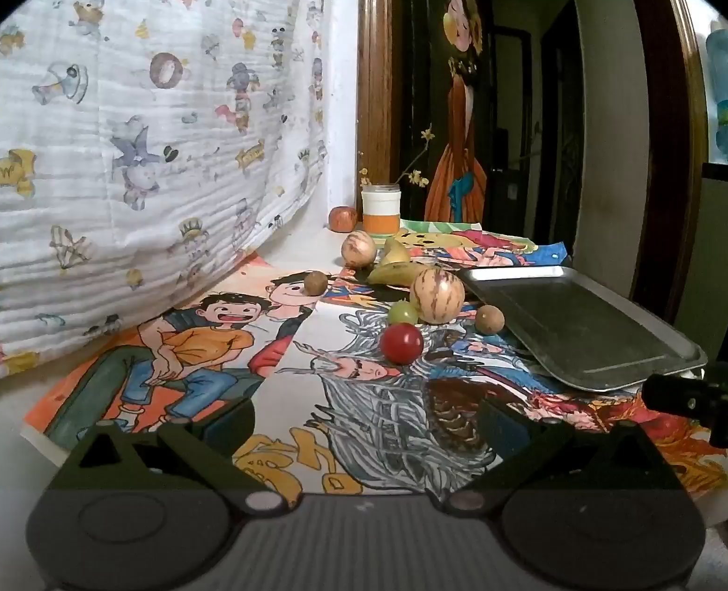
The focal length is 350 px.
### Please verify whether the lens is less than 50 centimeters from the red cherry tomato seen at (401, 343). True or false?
true

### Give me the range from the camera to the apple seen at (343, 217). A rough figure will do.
75 centimeters

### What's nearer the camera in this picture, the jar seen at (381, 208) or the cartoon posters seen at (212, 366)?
the cartoon posters

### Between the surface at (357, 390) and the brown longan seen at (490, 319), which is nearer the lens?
the surface at (357, 390)

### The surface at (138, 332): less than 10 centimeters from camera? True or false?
false

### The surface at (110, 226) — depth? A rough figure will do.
20 centimeters

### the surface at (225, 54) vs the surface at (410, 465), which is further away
the surface at (225, 54)

